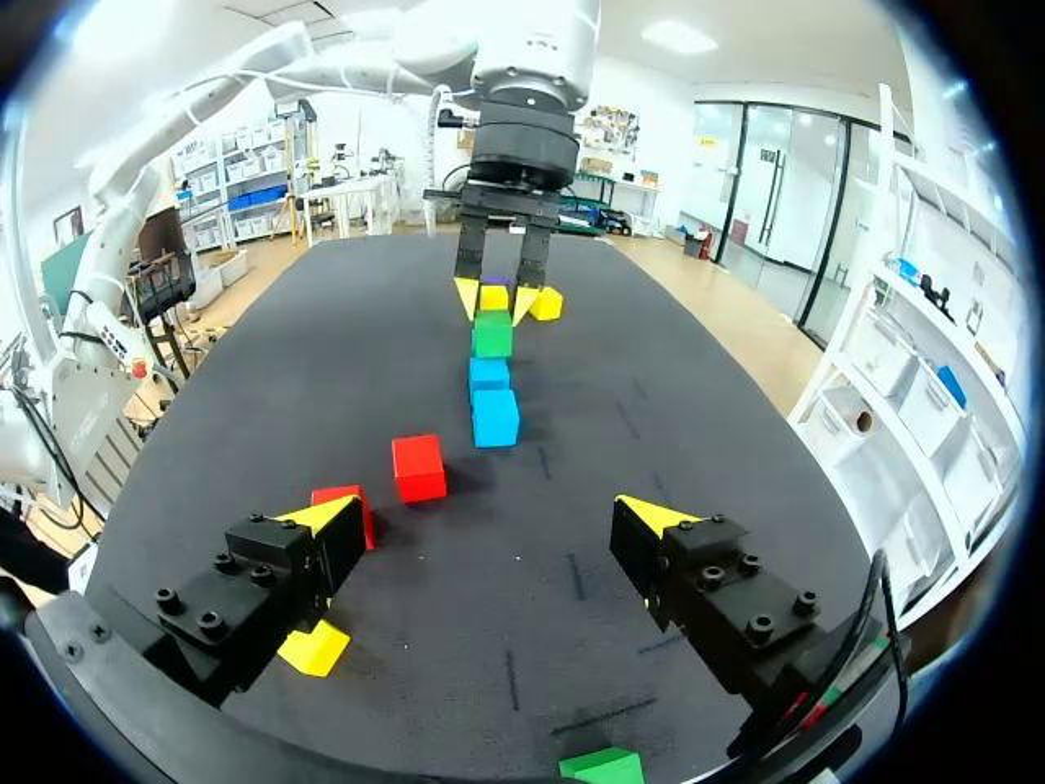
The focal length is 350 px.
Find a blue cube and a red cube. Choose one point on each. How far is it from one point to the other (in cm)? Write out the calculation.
Blue cube: at (495, 409), depth ≈ 24.1 cm
Red cube: at (415, 456), depth ≈ 20.3 cm
Difference across the image ≈ 5.5 cm
Depth difference = 24.1 - 20.3 = 3.8 cm
Distance = √(difference across the image² + depth difference²) = √(5.5² + 3.8²) = 6.7 cm
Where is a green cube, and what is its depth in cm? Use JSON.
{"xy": [492, 334], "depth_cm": 27.4}
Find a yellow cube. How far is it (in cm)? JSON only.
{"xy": [546, 309], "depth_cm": 40.4}
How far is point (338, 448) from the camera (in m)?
0.24
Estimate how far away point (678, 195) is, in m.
3.95
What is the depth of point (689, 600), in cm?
5.5
